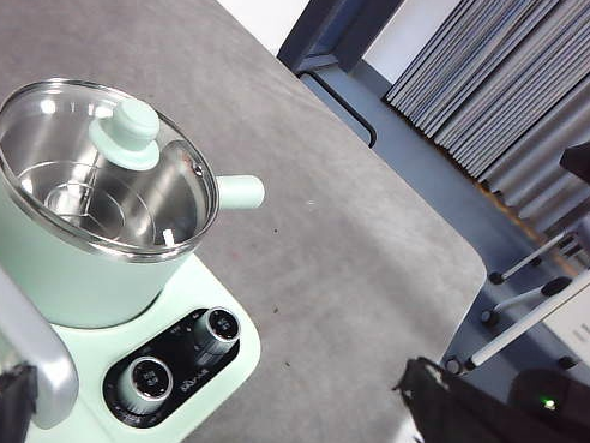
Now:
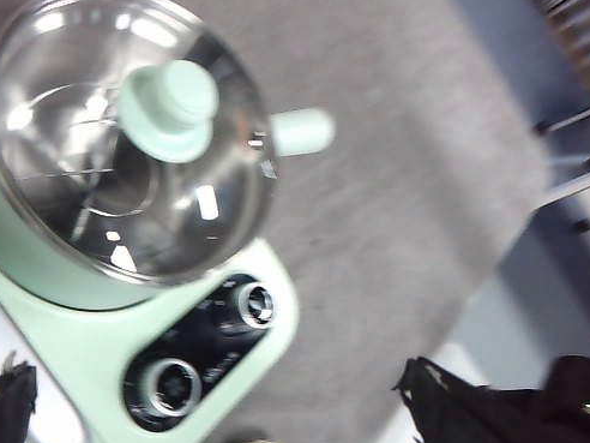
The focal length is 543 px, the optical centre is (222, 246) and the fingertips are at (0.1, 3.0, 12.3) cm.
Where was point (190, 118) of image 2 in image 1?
[142, 130]
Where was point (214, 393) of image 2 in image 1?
[190, 400]
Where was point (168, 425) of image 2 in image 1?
[148, 424]
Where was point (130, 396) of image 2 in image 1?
[111, 397]
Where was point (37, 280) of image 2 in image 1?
[40, 293]
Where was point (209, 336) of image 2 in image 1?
[181, 351]
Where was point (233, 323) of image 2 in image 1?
[202, 341]
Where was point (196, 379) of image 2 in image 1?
[170, 377]
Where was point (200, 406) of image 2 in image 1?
[178, 410]
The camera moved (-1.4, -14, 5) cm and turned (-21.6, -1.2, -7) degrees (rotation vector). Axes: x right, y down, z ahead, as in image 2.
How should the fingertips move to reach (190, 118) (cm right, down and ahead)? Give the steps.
In image 1: (142, 130)
Lens distortion: small
With the camera's turn undone = (142, 130) rotated by (21.6, 1.2, 7) degrees = (172, -125)
Shift in y = -125 - 118 = -243 px
Pixels from centre = -125 - 246 = -371 px
Depth = (focal length * move down - pixels from centre * move ahead) / shift = (543 * (-14) - (-371) * 5) / (-243) = (-7602 - (-1855)) / (-243) = -5747 / (-243) = 23.7 cm
Right of the camera = (x - centre x) * depth / focal length = (190 - 222) * 23.7 / 543 = -1.4 cm
Down from the camera = (y - centre y) * depth / focal length = (118 - 246) * 23.7 / 543 = -5.6 cm
From the fingertips = (right, down, depth) - fingertips = (-1.4, -5.6, 23.7) - (0.1, 3.0, 12.3) = (-1.5, -8.6, 11.4) cm
Between the fingers? no
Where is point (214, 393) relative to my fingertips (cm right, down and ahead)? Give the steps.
In image 1: (190, 400)
Lens distortion: small
With the camera's turn undone = (190, 400) rotated by (21.6, 1.2, 7) degrees = (197, 187)
Shift in y = 187 - 393 = -206 px
Pixels from centre = 187 - 246 = -59 px
Depth = (focal length * move down - pixels from centre * move ahead) / shift = (543 * (-14) - (-59) * 5) / (-206) = (-7602 - (-295)) / (-206) = -7307 / (-206) = 35.5 cm
Right of the camera = (x - centre x) * depth / focal length = (214 - 222) * 35.5 / 543 = -0.5 cm
Down from the camera = (y - centre y) * depth / focal length = (393 - 246) * 35.5 / 543 = 9.6 cm
From the fingertips = (right, down, depth) - fingertips = (-0.5, 9.6, 35.5) - (0.1, 3.0, 12.3) = (-0.6, 6.6, 23.2) cm
Between the fingers? no
